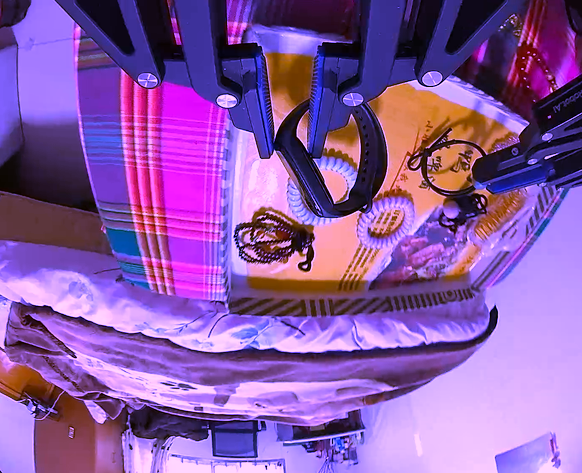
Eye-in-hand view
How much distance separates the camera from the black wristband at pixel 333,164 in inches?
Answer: 6.3 inches
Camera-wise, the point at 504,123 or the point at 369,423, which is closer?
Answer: the point at 504,123
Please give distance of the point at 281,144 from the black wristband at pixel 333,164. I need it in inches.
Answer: 2.3 inches
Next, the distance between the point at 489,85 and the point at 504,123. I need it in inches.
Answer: 1.6 inches
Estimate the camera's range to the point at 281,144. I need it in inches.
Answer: 4.4 inches
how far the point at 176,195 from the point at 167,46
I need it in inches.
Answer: 5.2 inches
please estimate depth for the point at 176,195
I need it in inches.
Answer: 7.0 inches
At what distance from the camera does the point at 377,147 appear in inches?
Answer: 5.0 inches
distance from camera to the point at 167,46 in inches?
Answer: 2.2 inches
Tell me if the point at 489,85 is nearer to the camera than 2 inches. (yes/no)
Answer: no
